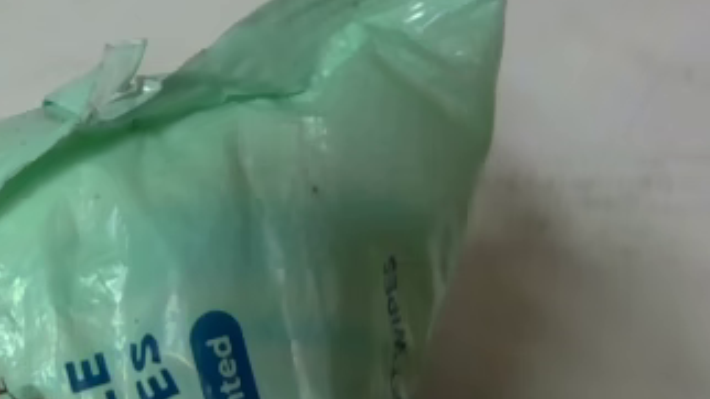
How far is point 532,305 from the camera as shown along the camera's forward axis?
0.252 m

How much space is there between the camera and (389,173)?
0.075m

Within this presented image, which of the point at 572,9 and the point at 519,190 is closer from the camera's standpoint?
the point at 572,9

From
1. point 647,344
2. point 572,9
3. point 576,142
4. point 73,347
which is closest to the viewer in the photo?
point 73,347

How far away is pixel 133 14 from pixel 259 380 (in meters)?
0.148

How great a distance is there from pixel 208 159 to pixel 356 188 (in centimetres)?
1.5

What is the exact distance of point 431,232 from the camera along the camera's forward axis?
0.078 m

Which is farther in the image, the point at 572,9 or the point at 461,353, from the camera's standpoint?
the point at 461,353

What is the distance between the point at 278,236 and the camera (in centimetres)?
6.8

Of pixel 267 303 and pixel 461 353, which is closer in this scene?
pixel 267 303

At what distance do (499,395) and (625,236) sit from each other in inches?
3.81

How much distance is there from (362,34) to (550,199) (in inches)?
5.96

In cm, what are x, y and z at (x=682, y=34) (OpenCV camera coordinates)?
(7.5, -3.8, 18.0)

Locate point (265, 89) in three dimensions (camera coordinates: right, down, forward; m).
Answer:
(-0.009, -0.011, 0.075)

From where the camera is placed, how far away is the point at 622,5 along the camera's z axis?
176mm

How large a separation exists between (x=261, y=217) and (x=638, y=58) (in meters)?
0.144

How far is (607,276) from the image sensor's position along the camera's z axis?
0.239 meters

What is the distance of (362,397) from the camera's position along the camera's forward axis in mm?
70

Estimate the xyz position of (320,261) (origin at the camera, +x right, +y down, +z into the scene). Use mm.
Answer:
(-3, 6, 69)

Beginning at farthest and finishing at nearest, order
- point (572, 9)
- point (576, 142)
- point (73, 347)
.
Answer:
point (576, 142) > point (572, 9) > point (73, 347)

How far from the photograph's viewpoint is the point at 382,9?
0.081m

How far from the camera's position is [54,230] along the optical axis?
6.8 cm

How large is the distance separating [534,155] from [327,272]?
0.150m
